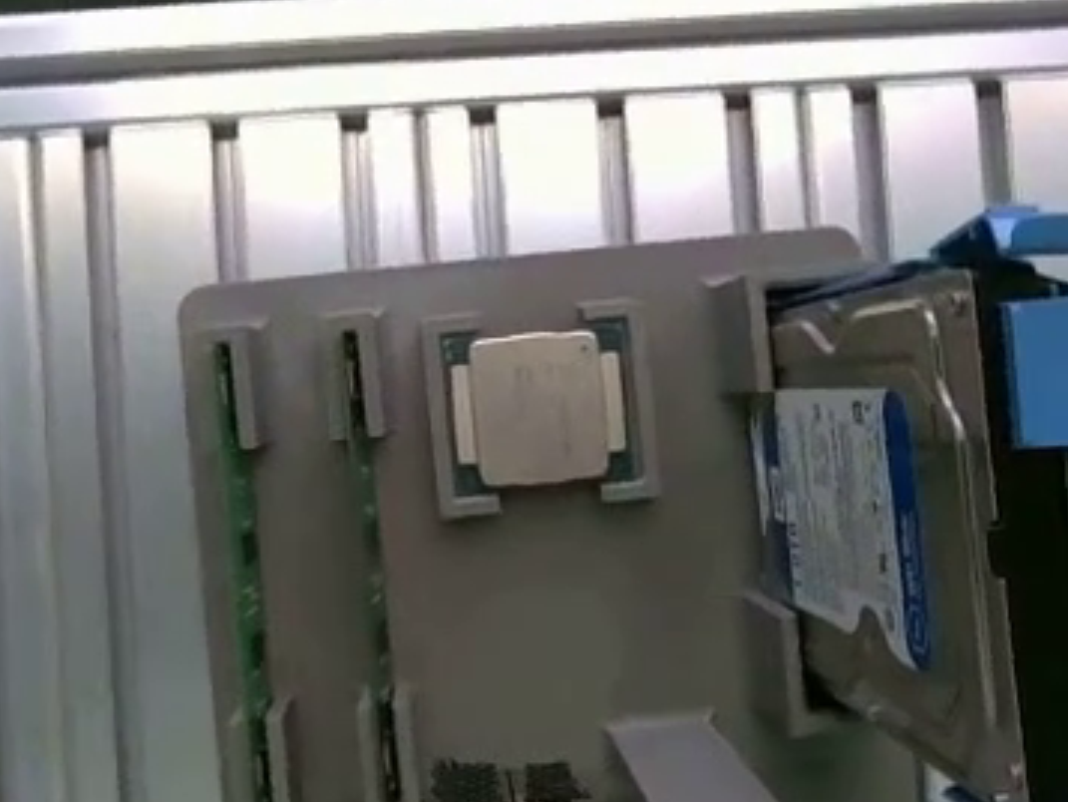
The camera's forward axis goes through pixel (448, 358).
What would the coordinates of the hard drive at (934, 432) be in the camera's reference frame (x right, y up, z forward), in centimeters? (9.4, -1.4, 22.6)
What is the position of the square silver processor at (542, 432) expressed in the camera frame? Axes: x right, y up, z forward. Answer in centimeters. (2.7, -2.1, 34.1)
